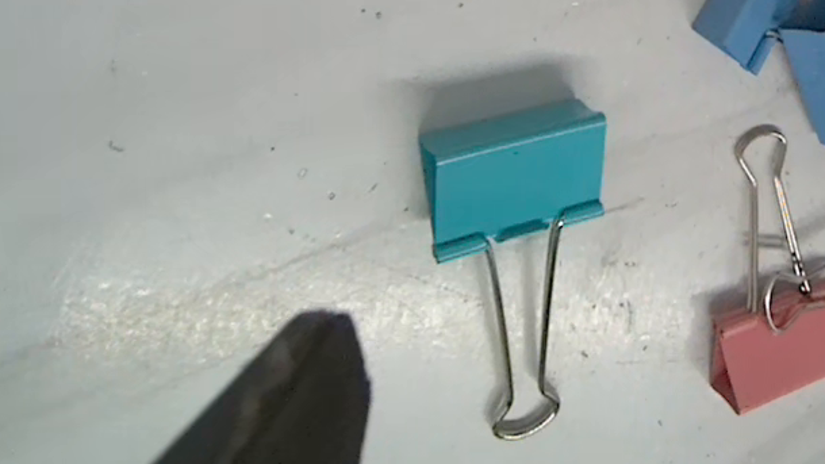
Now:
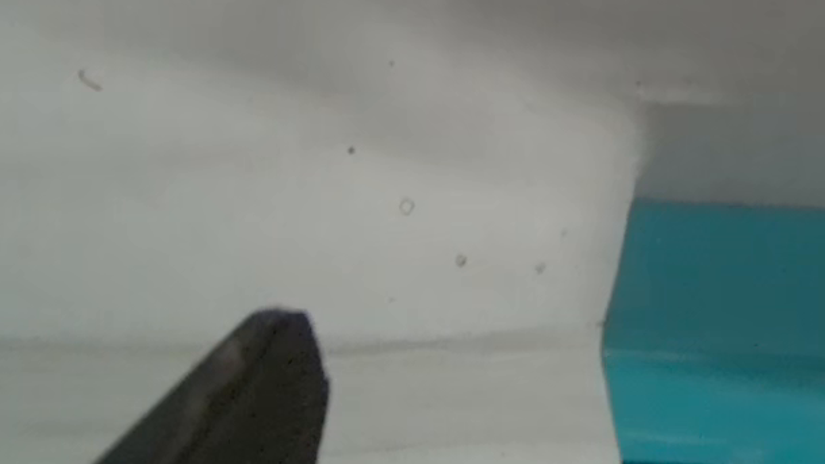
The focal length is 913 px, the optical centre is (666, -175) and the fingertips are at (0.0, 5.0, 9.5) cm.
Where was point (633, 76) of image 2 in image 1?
[413, 73]
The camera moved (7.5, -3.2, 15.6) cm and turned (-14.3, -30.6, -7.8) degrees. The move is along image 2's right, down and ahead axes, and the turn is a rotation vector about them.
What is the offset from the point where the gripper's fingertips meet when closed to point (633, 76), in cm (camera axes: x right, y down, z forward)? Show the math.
Match in image 1: (413, 73)
Lens distortion: small
Corrected for the turn = (413, 73) rotated by (14.3, 30.6, 7.8) degrees = (899, -168)
Parallax in x = 899 - 633 = 266 px
Pixels from centre = 899 - 666 = 233 px
Depth = (focal length · move right - pixels from centre · move ahead) / parallax = (913 · 7.5 - 233 · 15.6) / 266 = (6847.5 - 3634.8) / 266 = 3212.7 / 266 = 12.1 cm
Right of the camera ≈ -0.4 cm
Down from the camera ≈ 3.1 cm
Offset = (right, down, depth) - fingertips = (-0.4, 3.1, 12.1) - (0.0, 5.0, 9.5) = (-0.4, -1.9, 2.6) cm
Between the fingers? no
